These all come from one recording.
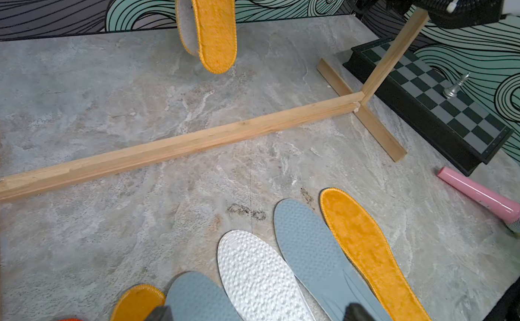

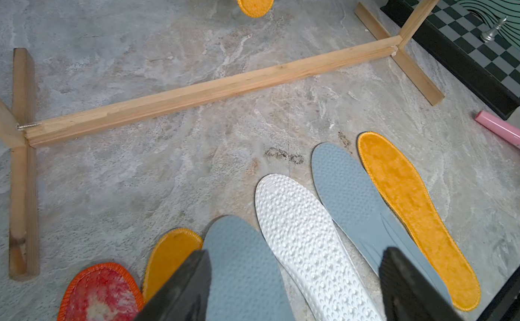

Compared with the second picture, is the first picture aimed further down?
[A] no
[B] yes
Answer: A
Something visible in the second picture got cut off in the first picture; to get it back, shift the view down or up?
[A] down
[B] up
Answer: A
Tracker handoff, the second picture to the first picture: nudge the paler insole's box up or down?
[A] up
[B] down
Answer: B
